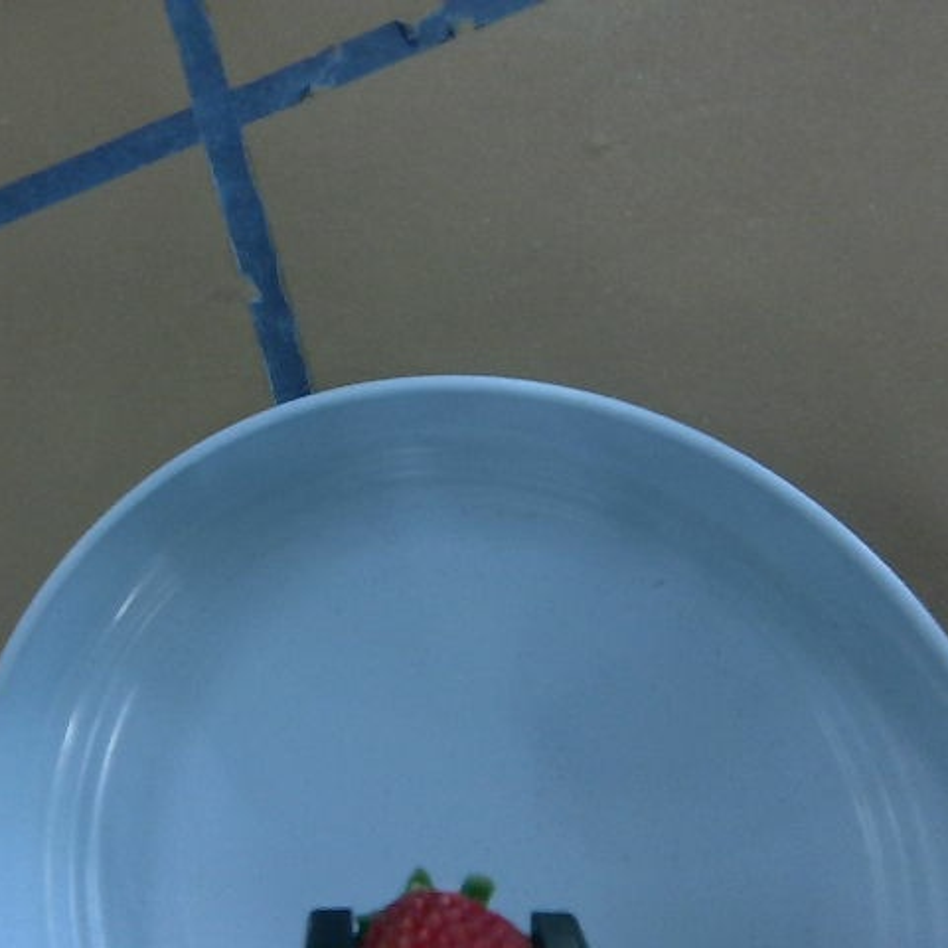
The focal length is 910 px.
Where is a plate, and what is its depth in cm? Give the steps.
Location: (425, 652)
Opposite edges: (468, 378), (468, 877)
Apparent size = 877 − 378 = 499 px
Real size ≈ 10.0 cm
Depth = focal length × real size ÷ apparent size = 910 × 10.0 ÷ 499 = 18.2 cm
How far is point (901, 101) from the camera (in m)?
0.183
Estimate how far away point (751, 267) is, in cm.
18.7
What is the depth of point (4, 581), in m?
0.219
